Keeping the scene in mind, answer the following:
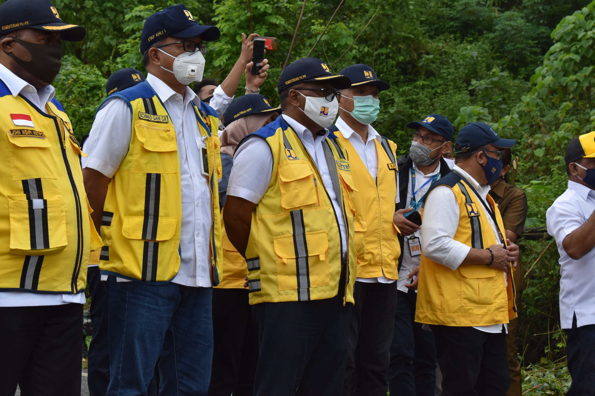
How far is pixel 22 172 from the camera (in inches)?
203

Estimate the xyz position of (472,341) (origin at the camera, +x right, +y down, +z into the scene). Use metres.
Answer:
(1.13, 0.93, 8.15)

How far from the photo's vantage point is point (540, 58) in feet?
118

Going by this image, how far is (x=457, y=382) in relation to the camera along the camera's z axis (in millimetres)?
8180

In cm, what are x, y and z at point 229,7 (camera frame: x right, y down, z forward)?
(-92, -257, 1695)

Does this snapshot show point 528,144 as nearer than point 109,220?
No

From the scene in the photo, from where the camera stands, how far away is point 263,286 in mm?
6676

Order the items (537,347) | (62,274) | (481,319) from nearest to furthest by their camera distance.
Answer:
(62,274), (481,319), (537,347)

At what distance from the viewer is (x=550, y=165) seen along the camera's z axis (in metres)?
17.5

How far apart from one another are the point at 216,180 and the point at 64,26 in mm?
1479

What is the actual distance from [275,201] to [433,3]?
32370mm

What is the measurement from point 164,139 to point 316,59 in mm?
1594

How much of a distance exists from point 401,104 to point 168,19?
61.7 ft

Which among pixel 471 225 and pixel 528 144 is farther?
pixel 528 144

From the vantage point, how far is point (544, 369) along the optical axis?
40.3ft

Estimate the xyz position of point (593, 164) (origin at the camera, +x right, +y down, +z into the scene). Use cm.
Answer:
(207, -24, 882)

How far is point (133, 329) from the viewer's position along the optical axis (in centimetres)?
602

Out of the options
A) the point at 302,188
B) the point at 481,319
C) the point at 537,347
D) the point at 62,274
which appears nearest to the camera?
the point at 62,274

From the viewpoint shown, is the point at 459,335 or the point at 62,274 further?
the point at 459,335

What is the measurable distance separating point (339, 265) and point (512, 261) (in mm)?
2135

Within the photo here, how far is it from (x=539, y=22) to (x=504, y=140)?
29682 mm

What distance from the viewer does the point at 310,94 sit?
7.36 metres

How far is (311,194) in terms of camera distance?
6734 millimetres
